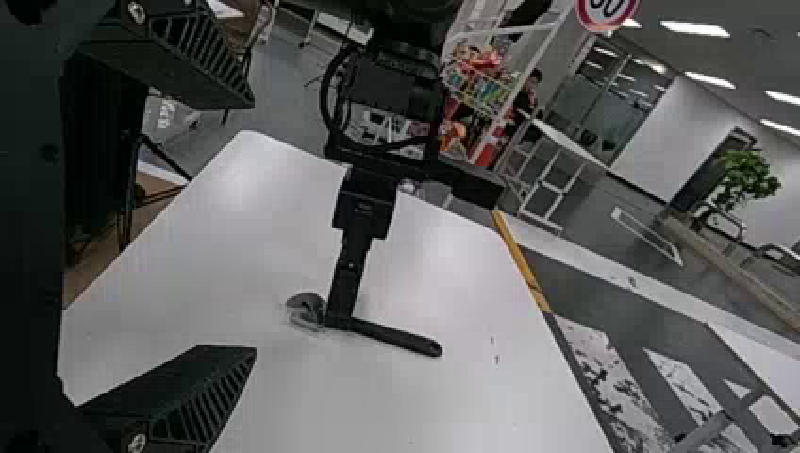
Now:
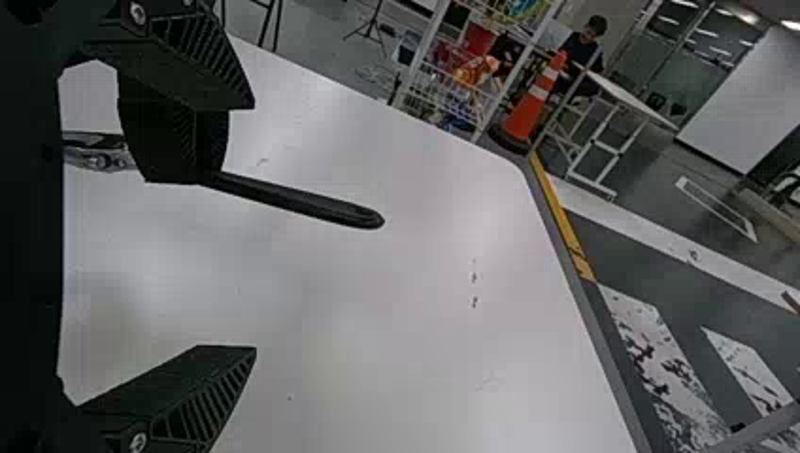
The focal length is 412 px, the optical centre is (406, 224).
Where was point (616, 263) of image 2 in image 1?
[567, 294]
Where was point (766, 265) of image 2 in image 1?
[691, 285]
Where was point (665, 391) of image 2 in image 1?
[618, 410]
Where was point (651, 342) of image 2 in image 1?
[604, 366]
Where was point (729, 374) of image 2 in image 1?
[669, 390]
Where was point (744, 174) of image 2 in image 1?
[667, 202]
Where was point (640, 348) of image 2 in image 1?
[595, 372]
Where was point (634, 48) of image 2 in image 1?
[568, 90]
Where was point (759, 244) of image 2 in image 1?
[684, 267]
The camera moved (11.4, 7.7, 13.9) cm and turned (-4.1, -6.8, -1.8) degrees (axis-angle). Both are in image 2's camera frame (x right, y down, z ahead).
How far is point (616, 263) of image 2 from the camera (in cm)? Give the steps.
In image 1: (567, 294)
Lens distortion: small
With the camera's turn undone = (567, 294) rotated by (4.1, 6.8, 1.8) degrees = (622, 273)
Parallax in y = 273 − 263 = 10 px
Pixels from centre = 273 − 224 = 49 px
Depth = (focal length × move down − pixels from centre × move ahead) / parallax = (412 × 7.7 − 49 × 13.9) / 10 = (3172.4 − 681.1) / 10 = 2491.3 / 10 = 249.1 cm
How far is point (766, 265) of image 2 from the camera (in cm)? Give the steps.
In image 1: (691, 285)
Lens distortion: small
With the camera's turn undone = (691, 285) rotated by (4.1, 6.8, 1.8) degrees = (765, 270)
Parallax in y = 270 − 265 = 5 px, too small to triangulate
Depth ≈ 395.6 cm
